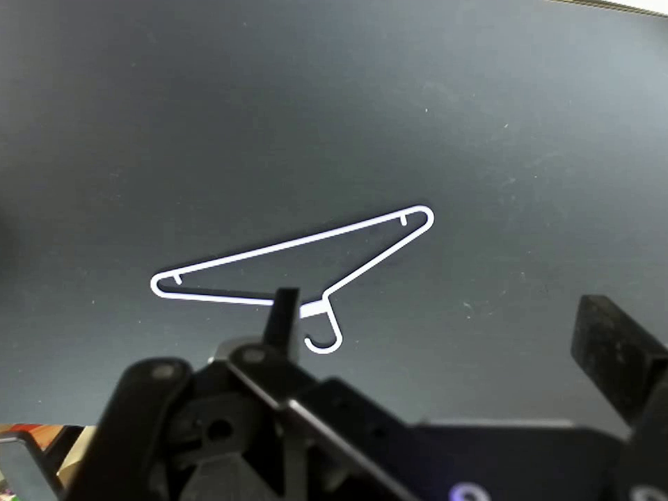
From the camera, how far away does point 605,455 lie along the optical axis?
8.8 centimetres

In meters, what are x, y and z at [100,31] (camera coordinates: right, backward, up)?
(-0.236, -0.523, 0.221)

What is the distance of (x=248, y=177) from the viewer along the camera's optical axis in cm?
61.4

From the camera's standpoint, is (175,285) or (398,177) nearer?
(398,177)

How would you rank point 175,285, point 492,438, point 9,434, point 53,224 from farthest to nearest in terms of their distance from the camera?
point 9,434, point 175,285, point 53,224, point 492,438

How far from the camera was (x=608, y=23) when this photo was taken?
53.8 centimetres

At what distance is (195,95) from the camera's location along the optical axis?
0.560 meters

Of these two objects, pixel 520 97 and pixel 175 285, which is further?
pixel 175 285

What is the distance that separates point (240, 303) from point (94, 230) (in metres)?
0.206

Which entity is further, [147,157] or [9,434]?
[9,434]

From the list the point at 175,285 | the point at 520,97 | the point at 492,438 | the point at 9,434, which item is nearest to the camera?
the point at 492,438

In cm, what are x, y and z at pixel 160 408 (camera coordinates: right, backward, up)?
(-3.3, -9.7, -3.0)

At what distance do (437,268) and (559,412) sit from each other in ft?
1.303

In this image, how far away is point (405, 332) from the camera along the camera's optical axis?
75.7 centimetres

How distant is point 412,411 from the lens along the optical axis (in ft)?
2.801

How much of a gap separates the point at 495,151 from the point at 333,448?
581 millimetres

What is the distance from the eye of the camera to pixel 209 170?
23.91 inches

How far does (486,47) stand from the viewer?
21.52 inches

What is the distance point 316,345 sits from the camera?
760 millimetres

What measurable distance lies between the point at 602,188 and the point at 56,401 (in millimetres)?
849

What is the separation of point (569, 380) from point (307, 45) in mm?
666

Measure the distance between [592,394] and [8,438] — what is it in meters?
1.079

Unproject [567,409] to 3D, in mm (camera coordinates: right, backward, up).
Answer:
(402, -870, -274)
